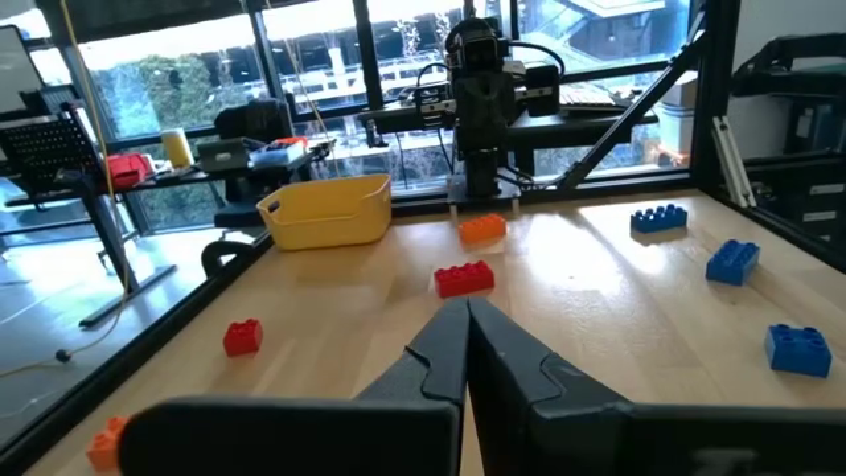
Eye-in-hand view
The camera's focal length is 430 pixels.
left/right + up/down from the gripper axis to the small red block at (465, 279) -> 1.3 in right, 6.0 in down
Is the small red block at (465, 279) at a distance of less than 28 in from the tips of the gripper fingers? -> yes
